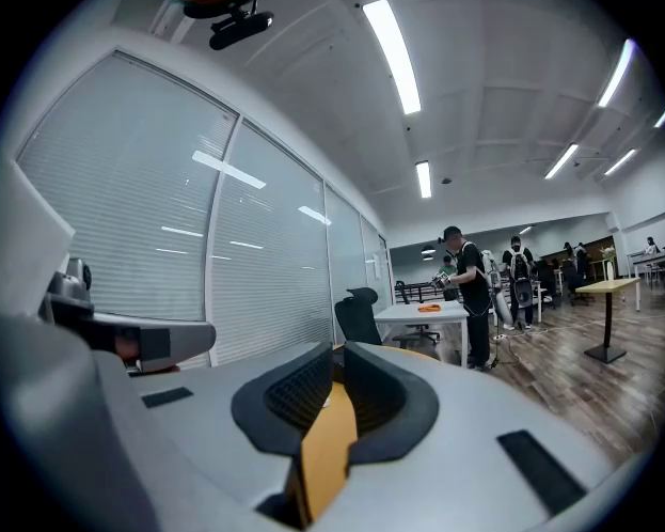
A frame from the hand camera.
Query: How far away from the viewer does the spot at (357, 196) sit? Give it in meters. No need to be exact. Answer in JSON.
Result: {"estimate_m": 2.8}
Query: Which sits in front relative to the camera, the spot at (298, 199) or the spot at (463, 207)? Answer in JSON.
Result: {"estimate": "spot at (298, 199)"}
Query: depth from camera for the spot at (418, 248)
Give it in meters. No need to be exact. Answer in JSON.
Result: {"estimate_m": 4.8}
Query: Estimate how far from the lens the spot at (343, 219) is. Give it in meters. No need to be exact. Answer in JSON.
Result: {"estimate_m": 2.1}
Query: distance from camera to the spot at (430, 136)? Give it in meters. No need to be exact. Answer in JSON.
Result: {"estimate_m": 2.3}
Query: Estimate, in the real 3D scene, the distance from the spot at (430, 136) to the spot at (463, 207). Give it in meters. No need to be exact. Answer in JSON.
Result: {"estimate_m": 2.2}
